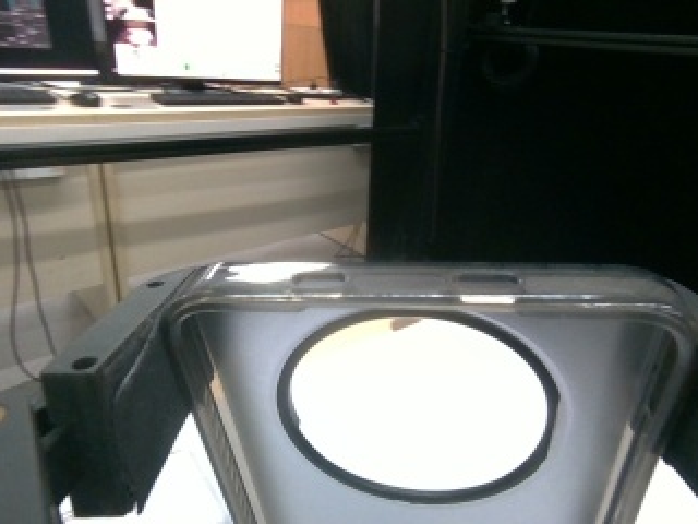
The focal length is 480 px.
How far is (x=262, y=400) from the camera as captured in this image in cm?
8.7

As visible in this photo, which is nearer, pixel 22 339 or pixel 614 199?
pixel 614 199

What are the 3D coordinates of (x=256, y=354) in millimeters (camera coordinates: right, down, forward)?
(-16, 16, 83)

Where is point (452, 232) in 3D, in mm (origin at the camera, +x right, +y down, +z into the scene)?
(379, -108, 1725)

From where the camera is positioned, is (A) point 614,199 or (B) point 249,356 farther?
(A) point 614,199

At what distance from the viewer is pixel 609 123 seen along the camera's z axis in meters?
1.238

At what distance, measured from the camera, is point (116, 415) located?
0.222 ft

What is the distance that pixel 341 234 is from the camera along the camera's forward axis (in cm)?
235.3

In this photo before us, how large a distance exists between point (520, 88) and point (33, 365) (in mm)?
1708

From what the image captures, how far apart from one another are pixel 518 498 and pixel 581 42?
1.408m

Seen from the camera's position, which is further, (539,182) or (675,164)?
(539,182)

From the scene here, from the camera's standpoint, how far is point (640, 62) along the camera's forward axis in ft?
3.770

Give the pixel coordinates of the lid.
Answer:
(616, 378)

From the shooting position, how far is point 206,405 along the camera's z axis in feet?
0.286

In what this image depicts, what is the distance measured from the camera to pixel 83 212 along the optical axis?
1.313 metres

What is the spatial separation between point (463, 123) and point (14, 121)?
1234 millimetres

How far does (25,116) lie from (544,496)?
1.346 m

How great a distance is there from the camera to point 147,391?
7.5 cm
